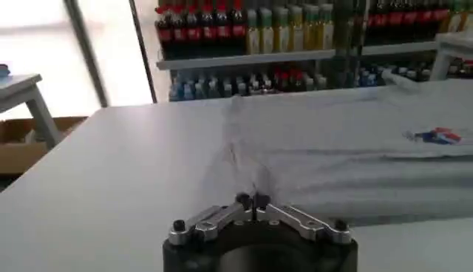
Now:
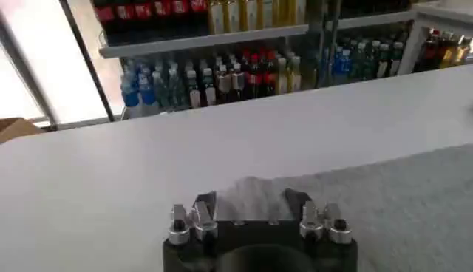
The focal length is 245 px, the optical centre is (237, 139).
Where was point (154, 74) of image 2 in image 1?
[196, 85]
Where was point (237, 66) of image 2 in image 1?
[268, 82]
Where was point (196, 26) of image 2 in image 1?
[236, 47]
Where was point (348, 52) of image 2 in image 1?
[374, 76]
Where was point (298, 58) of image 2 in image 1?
[324, 79]
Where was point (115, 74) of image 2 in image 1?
[166, 83]
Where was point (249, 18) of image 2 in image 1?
[281, 43]
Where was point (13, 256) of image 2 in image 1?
[112, 155]
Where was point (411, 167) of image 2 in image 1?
[363, 136]
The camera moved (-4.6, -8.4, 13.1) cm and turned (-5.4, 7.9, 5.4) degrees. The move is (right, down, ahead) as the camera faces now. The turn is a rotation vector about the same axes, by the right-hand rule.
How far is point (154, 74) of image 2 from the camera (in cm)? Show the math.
In image 1: (196, 85)
Lens distortion: small
Without the rotation = (196, 85) rotated by (5.4, -7.9, -5.4) degrees = (152, 64)
Shift in y = 64 - 74 = -10 px
Pixels from centre = 64 - 139 = -75 px
Depth = (focal length * move down - pixels from centre * move ahead) / shift = (245 * (-8.4) - (-75) * 13.1) / (-10) = (-2058 - (-982.5)) / (-10) = -1075.5 / (-10) = 107.5 cm
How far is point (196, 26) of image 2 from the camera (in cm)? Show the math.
In image 1: (236, 47)
Lens distortion: small
Without the rotation = (236, 47) rotated by (5.4, -7.9, -5.4) degrees = (191, 20)
Shift in y = 20 - 26 = -6 px, too small to triangulate
Depth: about 102.8 cm
